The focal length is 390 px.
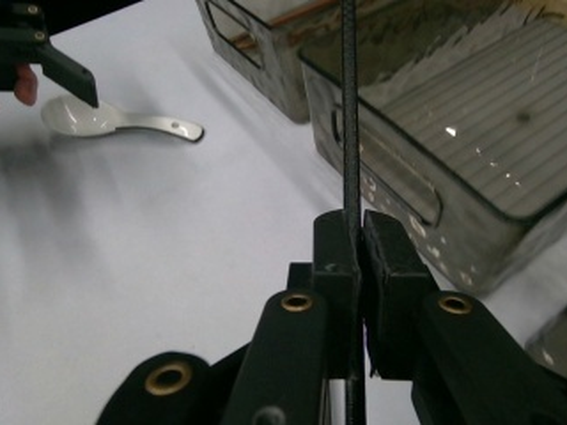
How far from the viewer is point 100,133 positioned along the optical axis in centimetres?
32.5

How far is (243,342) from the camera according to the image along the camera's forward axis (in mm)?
205

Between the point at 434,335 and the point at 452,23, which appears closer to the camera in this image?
the point at 434,335

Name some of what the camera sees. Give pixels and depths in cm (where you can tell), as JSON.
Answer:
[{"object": "white spoon", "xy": [117, 121], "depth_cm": 32.2}, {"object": "black chopstick", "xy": [348, 124]}]

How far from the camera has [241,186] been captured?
0.883ft

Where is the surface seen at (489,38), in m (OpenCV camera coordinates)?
(0.169, -0.143, 0.301)

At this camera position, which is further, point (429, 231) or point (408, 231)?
point (408, 231)

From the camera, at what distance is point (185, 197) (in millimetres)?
274

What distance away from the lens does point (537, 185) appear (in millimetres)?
222

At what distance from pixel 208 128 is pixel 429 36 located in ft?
0.590

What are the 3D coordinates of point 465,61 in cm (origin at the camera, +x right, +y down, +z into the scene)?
(14.7, -12.3, 30.0)

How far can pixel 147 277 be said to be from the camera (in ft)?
0.792

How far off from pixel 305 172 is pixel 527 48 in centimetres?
21.2

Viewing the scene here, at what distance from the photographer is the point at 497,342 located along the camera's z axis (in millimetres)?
56

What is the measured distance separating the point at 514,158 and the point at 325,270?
220 mm

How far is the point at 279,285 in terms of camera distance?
0.719 ft

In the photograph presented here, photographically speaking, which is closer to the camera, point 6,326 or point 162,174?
point 6,326

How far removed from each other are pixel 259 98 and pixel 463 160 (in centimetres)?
16.9
